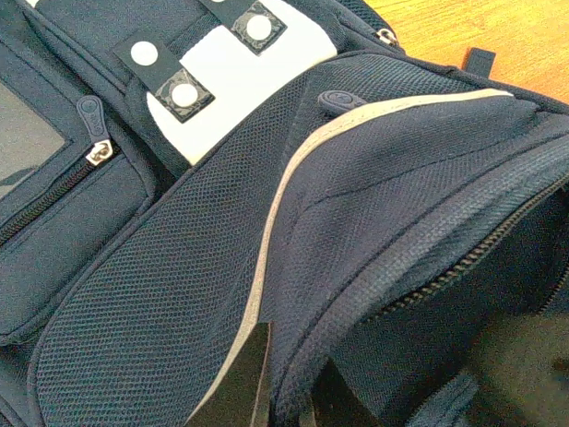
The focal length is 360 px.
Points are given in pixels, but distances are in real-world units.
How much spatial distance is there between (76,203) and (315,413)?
0.245 metres

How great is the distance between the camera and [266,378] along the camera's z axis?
7.3 cm

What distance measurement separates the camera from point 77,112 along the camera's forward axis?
25.5 centimetres

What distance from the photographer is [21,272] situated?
9.19 inches

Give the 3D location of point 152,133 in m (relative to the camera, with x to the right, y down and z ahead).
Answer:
(-0.097, -0.059, 0.263)

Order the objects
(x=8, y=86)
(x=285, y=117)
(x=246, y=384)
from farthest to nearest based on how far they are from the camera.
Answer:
1. (x=8, y=86)
2. (x=285, y=117)
3. (x=246, y=384)

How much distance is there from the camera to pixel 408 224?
3.10 inches

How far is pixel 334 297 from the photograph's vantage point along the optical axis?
0.242 feet

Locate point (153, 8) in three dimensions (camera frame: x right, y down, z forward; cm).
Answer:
(-9.5, -14.9, 25.9)

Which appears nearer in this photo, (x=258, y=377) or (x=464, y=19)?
(x=258, y=377)

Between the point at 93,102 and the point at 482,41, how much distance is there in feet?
1.230

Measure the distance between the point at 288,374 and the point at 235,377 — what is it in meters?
0.011

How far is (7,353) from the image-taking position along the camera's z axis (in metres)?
0.232

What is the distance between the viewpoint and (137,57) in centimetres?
25.6

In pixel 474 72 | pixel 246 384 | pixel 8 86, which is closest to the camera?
pixel 246 384

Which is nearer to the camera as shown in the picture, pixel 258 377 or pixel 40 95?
pixel 258 377

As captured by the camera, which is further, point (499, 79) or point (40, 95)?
point (499, 79)

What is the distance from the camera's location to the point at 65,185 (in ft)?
0.812

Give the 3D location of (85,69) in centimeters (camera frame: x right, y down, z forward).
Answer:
(-14.4, -10.4, 25.8)

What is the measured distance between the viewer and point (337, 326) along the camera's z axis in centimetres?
7.0

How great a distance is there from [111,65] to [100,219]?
11.2 centimetres

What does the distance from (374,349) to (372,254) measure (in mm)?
111
